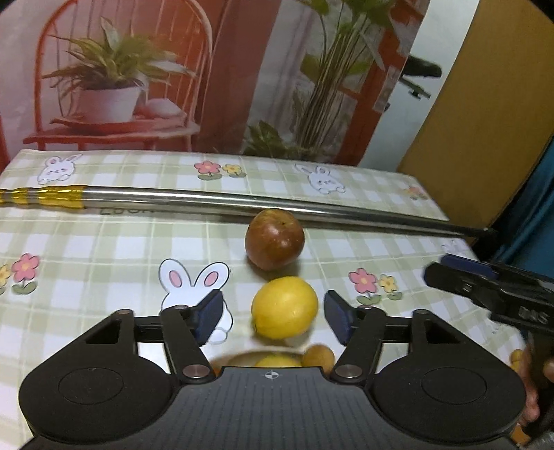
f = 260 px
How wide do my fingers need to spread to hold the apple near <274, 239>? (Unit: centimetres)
I'd put it at 6.3 centimetres.
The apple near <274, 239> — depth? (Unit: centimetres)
Its depth is about 24.6 centimetres.
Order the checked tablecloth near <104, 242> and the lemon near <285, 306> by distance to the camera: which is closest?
The lemon is the nearer one.
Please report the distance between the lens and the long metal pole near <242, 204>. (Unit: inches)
It's 12.1 inches away.
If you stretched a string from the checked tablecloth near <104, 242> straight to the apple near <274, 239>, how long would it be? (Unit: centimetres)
Around 18.7 centimetres.
